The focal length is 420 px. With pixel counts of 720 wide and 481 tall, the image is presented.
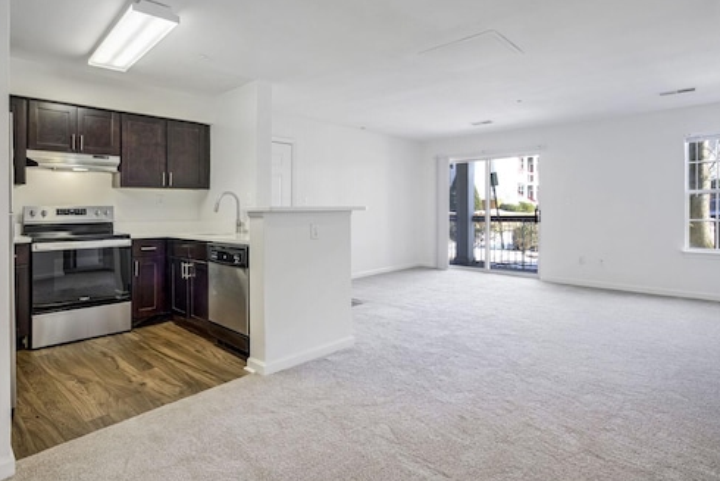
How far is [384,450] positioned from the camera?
201cm

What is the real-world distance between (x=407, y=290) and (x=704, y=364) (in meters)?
3.23

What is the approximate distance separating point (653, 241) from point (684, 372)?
3459 mm

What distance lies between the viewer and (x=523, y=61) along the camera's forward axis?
3.83 meters

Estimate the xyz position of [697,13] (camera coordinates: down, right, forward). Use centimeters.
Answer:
(-155, 229, 298)

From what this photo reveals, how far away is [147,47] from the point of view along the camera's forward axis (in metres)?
3.08

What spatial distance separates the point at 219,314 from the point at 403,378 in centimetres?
161

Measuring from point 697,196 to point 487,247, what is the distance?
294 cm

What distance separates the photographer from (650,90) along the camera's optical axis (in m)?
4.85

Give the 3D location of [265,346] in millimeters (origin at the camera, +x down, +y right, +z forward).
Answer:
(728, -663, 2881)

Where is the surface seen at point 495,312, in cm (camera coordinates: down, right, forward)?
(79, 148, 476)

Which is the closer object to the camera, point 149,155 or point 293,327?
point 293,327

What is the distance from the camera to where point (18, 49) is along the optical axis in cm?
320

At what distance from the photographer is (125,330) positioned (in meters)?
3.82

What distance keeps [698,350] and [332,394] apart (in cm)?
304

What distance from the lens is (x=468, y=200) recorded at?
8.27m

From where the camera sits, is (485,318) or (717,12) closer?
(717,12)

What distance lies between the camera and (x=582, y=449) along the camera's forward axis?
2.08 metres

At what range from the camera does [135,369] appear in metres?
2.93

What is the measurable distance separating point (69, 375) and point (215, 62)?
2.78m

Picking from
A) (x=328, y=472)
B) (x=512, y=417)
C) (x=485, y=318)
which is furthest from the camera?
(x=485, y=318)

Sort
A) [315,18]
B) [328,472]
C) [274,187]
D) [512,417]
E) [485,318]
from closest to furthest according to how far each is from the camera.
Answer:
[328,472], [512,417], [315,18], [485,318], [274,187]

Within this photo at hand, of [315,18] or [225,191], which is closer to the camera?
[315,18]
